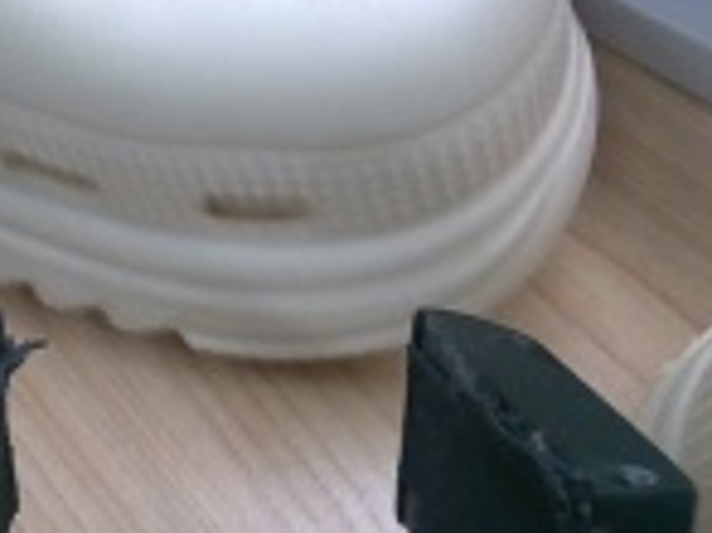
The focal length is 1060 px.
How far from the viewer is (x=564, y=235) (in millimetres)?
212

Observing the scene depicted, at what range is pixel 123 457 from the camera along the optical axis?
0.186 m

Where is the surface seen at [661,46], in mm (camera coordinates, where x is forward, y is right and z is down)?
(232, 59, -44)

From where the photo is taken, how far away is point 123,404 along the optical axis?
0.192m

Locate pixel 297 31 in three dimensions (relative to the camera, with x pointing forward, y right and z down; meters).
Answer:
(0.156, -0.009, -0.034)

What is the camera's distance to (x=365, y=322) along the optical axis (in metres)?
0.185

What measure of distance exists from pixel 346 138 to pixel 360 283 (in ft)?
0.097

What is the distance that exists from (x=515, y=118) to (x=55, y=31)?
2.87 inches

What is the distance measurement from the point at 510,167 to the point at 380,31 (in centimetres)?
3.6

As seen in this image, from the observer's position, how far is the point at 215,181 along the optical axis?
0.545 ft

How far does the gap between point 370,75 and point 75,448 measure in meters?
0.086

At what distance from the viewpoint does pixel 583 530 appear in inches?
2.95

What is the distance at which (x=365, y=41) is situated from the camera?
0.516ft

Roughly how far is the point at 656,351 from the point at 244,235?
76mm

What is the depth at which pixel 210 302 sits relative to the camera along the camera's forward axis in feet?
0.604

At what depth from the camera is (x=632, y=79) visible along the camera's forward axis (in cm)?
23.5

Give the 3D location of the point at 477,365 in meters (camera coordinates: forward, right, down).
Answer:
(0.094, 0.010, 0.009)

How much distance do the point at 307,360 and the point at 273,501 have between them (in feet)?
0.093
